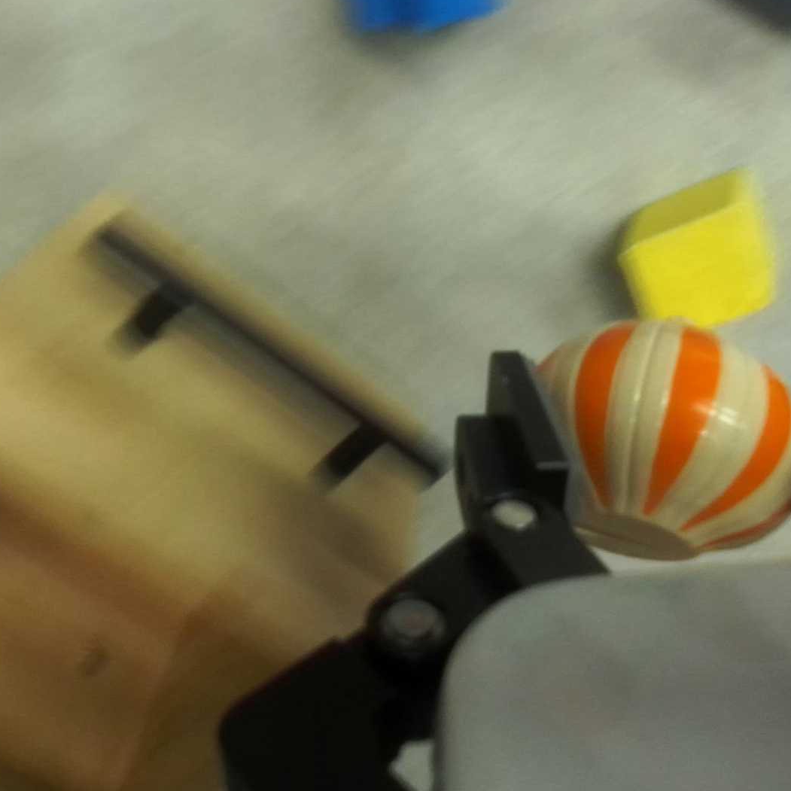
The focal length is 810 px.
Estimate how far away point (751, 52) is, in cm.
24.9
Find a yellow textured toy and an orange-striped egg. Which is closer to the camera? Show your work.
Yellow textured toy: pixel (695, 259), depth ≈ 26.0 cm
Orange-striped egg: pixel (680, 414), depth ≈ 13.7 cm
Compare the depths: 13.7 < 26.0
Answer: orange-striped egg
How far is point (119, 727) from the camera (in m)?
0.360
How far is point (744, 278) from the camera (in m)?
0.262
